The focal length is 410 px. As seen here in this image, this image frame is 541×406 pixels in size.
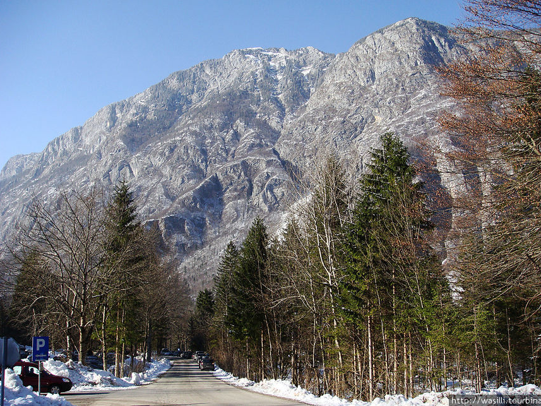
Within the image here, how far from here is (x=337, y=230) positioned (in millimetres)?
20617

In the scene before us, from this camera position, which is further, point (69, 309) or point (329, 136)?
point (69, 309)

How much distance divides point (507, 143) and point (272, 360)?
24.7 metres

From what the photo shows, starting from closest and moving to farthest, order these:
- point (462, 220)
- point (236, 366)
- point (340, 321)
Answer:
point (462, 220)
point (340, 321)
point (236, 366)

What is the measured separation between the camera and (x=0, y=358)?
9.24 metres

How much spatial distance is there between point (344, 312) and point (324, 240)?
434cm

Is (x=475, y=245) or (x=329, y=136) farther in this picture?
(x=329, y=136)

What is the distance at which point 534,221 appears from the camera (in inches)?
335

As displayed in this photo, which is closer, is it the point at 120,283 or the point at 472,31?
the point at 472,31

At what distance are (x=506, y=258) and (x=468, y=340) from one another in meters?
9.98

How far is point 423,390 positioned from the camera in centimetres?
2131

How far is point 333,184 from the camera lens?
19.9 metres

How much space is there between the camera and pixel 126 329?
29798 millimetres

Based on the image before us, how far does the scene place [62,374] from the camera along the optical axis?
21.5 metres

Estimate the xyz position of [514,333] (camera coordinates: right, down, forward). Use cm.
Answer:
(1582, 844, 2622)

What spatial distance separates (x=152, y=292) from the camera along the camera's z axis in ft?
115

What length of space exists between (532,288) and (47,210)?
1019 inches

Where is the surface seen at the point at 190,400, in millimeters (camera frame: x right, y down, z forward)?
(-3125, 7771, 16038)

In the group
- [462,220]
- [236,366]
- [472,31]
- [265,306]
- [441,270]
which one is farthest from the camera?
[236,366]

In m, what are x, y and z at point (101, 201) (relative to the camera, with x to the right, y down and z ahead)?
(-12.75, -0.09, 30.93)

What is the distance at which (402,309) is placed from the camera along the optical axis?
17060 mm

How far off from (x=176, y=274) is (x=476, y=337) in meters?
40.4

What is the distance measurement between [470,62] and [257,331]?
85.1 ft
